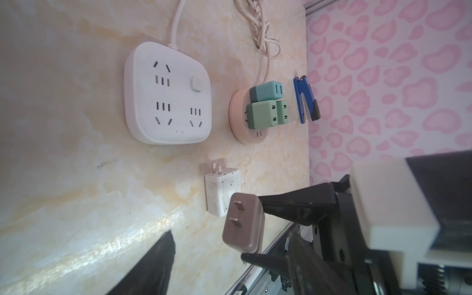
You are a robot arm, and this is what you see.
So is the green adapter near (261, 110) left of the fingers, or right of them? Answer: right
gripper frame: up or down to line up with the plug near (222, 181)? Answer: down
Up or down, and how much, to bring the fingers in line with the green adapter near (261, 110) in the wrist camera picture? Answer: 18mm up
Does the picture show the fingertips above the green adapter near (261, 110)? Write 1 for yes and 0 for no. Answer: 0
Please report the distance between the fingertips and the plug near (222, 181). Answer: around 144mm
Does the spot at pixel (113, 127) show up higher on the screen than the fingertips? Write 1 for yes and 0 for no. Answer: 1
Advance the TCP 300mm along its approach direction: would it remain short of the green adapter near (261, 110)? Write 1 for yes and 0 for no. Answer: 0
